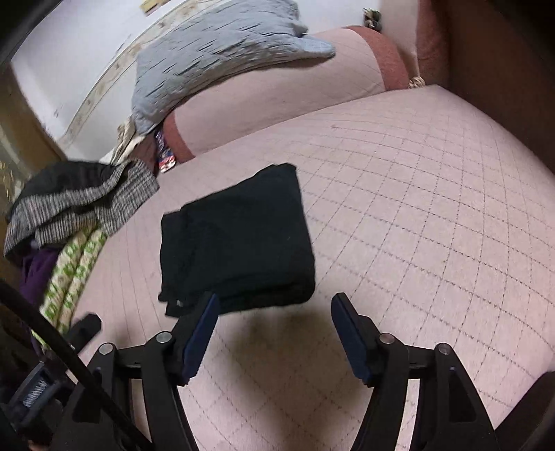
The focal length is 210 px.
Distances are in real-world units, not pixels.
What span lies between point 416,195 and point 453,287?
13.1cm

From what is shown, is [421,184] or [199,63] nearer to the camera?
[421,184]

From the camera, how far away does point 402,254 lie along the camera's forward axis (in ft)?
0.64

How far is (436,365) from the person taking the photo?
2.03 inches

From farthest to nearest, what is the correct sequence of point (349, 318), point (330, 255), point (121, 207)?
1. point (121, 207)
2. point (330, 255)
3. point (349, 318)

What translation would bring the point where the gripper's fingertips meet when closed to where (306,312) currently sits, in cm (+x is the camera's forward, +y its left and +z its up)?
(7.5, -3.0, -3.9)

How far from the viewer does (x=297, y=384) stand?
16.0 centimetres

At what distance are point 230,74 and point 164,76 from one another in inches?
9.51

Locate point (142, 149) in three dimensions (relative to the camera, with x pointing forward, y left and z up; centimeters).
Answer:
(63.8, 49.1, 32.2)

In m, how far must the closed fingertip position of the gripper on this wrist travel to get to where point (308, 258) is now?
0.08

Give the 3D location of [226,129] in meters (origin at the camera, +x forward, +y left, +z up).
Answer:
(0.640, 0.159, 0.354)

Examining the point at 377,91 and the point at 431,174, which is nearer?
the point at 431,174

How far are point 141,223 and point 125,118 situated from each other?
76.2cm

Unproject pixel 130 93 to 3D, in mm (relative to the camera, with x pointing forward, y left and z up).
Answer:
(703, 710, 705)

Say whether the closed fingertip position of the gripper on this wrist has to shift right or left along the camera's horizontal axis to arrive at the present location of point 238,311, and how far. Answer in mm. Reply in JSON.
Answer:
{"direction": "left", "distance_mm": 42}

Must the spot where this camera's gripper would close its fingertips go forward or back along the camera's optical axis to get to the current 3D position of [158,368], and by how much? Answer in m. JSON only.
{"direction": "back", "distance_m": 0.074}

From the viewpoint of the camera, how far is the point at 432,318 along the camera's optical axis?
0.14m

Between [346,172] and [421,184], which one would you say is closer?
[421,184]

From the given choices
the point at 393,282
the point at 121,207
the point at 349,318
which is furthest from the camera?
the point at 121,207

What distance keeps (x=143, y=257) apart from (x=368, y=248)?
450mm

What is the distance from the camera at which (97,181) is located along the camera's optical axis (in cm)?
52.7

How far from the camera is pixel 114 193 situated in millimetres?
590

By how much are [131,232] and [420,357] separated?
659 mm

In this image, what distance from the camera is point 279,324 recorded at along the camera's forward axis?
0.21 metres

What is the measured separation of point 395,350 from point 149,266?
0.45m

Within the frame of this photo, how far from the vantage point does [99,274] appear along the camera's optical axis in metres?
0.47

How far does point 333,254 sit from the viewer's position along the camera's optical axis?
0.761 ft
